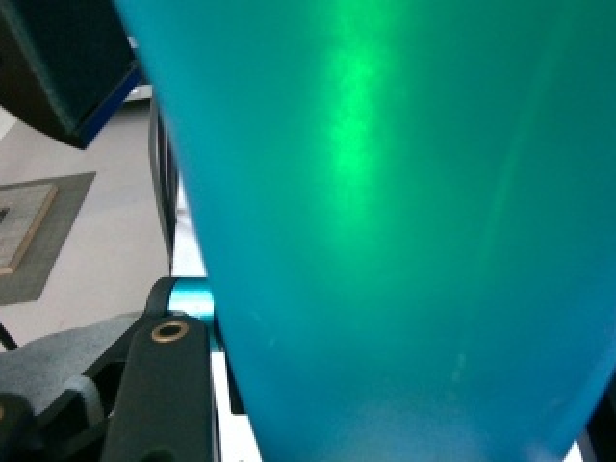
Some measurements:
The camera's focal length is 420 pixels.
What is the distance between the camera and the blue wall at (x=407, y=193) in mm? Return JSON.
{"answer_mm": 42}
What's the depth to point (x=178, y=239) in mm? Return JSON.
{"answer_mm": 332}
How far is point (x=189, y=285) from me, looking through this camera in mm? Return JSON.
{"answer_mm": 96}
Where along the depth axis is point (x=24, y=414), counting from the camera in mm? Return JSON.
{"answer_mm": 63}
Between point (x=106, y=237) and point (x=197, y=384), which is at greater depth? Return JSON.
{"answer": "point (x=106, y=237)"}
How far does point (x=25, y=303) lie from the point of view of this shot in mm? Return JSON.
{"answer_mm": 1143}
